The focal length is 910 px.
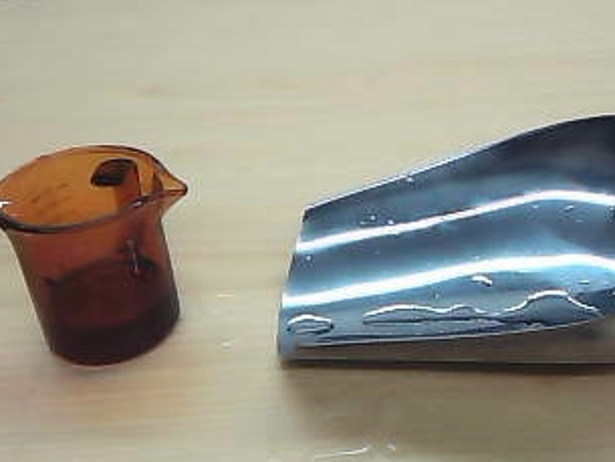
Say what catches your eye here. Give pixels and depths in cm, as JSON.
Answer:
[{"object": "amber cup", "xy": [91, 257], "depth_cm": 31.4}, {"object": "steel scoop", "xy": [527, 245], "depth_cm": 33.8}]

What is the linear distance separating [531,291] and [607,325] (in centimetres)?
5.9

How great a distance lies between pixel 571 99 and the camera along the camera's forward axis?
47.5 centimetres

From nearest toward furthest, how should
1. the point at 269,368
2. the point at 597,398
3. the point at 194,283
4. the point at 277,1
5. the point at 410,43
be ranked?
the point at 597,398, the point at 269,368, the point at 194,283, the point at 410,43, the point at 277,1

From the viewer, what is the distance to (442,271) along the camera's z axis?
34.0cm

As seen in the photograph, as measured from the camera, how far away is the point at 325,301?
33.9 centimetres

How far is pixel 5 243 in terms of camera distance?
415 millimetres

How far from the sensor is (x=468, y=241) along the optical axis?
34.8cm

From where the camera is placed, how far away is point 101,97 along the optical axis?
53.4 centimetres

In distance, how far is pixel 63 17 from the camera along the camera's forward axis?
25.85 inches

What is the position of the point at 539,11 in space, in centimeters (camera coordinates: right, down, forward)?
(14.9, -14.2, 58.1)

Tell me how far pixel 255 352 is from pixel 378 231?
67 mm

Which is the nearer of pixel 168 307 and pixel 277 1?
pixel 168 307

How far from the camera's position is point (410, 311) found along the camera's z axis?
328mm

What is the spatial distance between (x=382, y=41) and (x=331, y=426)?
32.6cm

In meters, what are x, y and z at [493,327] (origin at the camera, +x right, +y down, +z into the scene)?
(0.062, 0.032, 0.303)

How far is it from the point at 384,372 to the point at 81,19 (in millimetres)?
427

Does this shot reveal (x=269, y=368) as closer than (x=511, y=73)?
Yes
